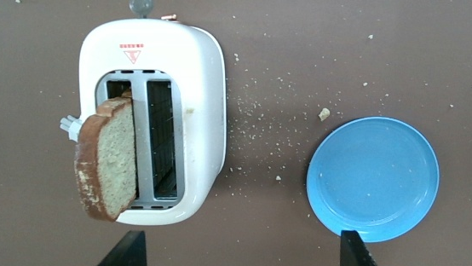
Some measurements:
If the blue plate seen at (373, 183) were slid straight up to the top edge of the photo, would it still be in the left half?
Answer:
no
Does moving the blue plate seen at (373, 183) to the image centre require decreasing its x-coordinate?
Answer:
yes
